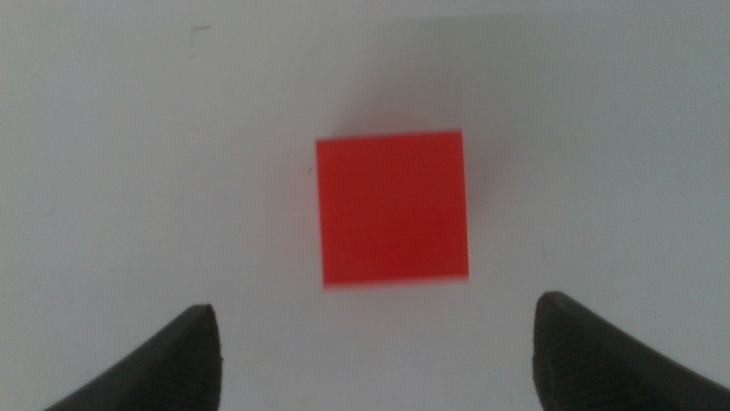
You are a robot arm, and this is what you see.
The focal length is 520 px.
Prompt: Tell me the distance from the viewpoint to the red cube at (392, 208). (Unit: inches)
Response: 6.7 inches

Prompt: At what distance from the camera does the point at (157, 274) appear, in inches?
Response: 8.8 inches

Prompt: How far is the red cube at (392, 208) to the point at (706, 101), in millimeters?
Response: 164 millimeters

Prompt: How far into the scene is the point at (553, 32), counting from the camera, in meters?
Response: 0.230 meters

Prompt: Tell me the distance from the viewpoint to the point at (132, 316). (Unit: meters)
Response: 0.224 meters

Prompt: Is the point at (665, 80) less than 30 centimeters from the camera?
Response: Yes

